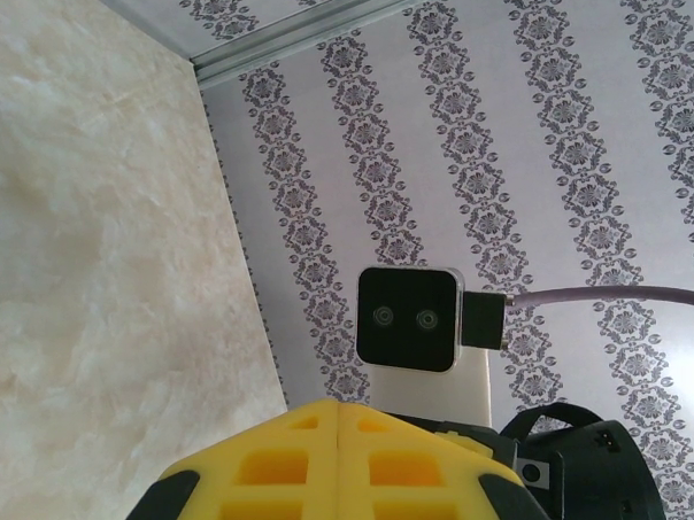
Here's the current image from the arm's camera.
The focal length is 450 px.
Which is the more faraway one, the point at [85, 296] or the point at [253, 134]?
A) the point at [253, 134]
B) the point at [85, 296]
A)
What distance is there between the point at [321, 8] and the point at [300, 266]?
A) 7.0 inches
B) 15.0 inches
B)
Give me the range from the camera to the point at [453, 431].
A) 22.2 inches
B) 41.5 inches
C) 6.3 inches
D) 11.9 inches
C)
Q: distance between the point at [85, 296] and the point at [426, 460]?
A) 18.6 inches
B) 13.2 inches
C) 26.3 inches
D) 9.3 inches
B)
is the point at [426, 460] closer than 2.1 inches to the camera
A) No
B) Yes
A)
the depth at the point at [300, 266]?
A) 9.2 inches
B) 5.3 inches
C) 16.0 inches
D) 27.7 inches
D)
What's the distance between the point at [253, 134] and the point at [453, 431]?
A) 52.2 inches
B) 24.9 inches
B)
